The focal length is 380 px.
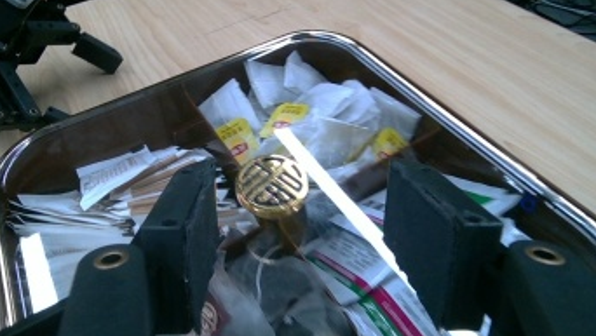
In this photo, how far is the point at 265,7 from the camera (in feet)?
1.40

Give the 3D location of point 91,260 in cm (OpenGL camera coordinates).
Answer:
(-3.7, -1.6, -6.5)

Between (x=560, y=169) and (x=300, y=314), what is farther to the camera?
(x=560, y=169)

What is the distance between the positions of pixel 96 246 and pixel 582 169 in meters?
0.33

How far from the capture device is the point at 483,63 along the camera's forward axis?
1.206 ft

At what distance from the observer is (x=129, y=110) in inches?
9.53

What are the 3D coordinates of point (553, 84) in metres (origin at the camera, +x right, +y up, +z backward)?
(0.225, 0.074, -0.350)

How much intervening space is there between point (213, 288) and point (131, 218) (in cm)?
6.3

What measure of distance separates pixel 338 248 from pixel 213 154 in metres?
0.10

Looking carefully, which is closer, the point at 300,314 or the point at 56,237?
the point at 300,314

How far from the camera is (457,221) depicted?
0.07m

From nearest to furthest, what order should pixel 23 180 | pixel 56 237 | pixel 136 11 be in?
pixel 56 237 < pixel 23 180 < pixel 136 11

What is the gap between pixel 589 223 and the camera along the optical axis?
189 millimetres

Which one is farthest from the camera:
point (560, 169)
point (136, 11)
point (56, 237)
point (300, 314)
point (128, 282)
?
point (136, 11)

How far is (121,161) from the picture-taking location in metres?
0.25

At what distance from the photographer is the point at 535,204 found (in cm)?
20.7

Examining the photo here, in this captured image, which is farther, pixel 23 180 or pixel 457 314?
pixel 23 180

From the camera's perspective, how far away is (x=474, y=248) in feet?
0.24

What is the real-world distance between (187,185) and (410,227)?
5.2 cm

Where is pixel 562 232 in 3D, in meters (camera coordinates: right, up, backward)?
(0.133, -0.033, -0.201)

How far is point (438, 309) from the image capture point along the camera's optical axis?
0.08m

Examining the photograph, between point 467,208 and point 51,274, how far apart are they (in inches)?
7.16

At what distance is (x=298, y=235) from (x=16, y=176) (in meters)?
0.17
